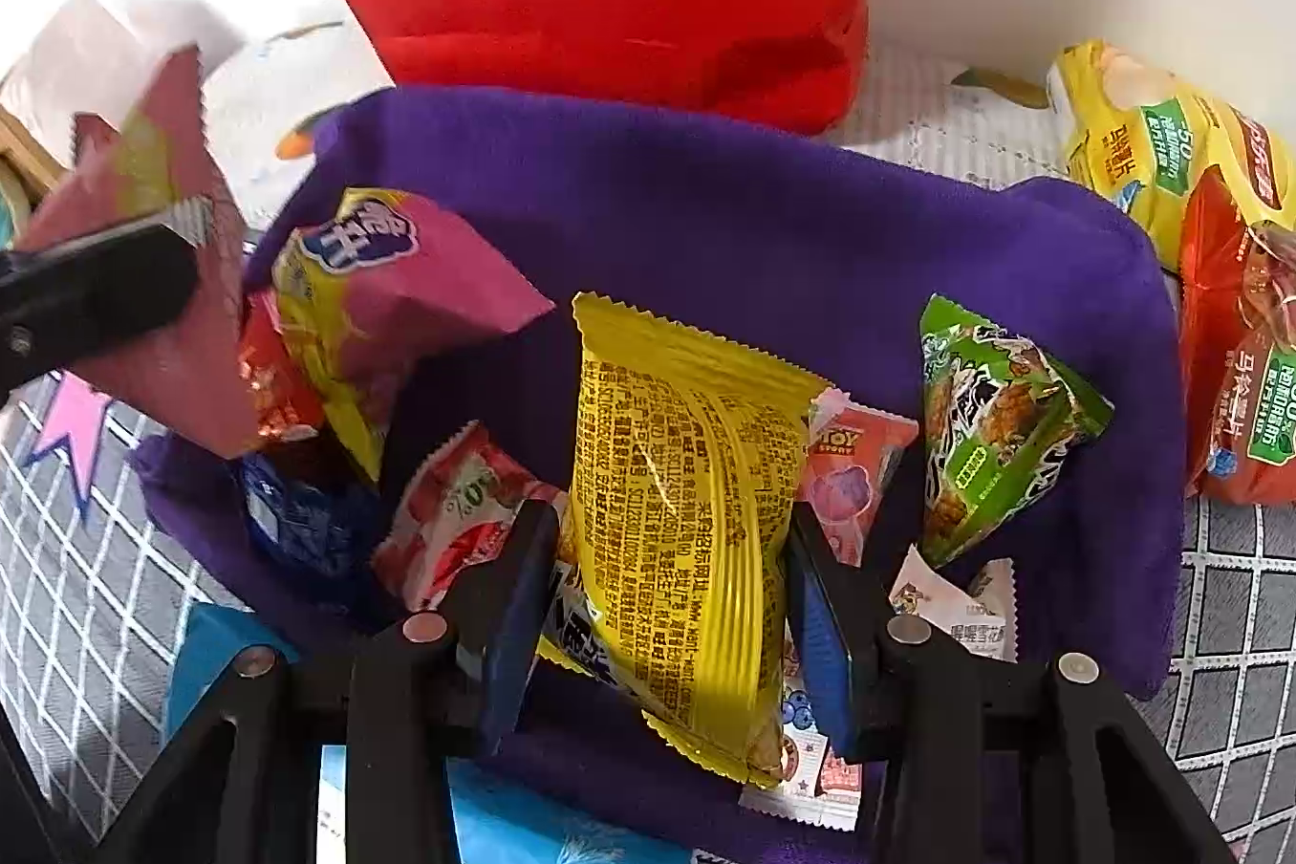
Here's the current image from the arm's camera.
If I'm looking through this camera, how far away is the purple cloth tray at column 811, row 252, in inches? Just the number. 7.7
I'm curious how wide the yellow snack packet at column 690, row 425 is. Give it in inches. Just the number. 1.4
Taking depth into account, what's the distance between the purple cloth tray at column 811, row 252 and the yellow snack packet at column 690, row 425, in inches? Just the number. 5.0
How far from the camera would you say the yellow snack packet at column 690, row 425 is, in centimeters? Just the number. 8.8
